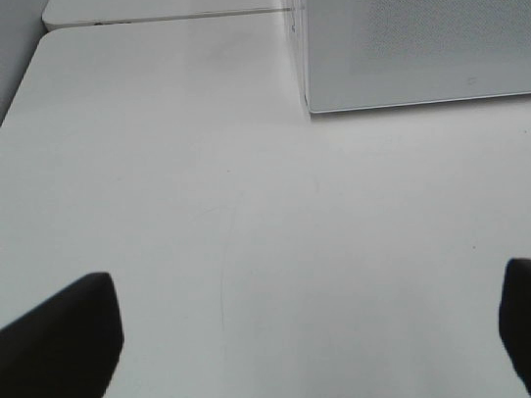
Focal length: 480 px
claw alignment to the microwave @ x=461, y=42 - right 159 millimeters and up 39 millimeters
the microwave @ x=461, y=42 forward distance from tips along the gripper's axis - 414 millimeters
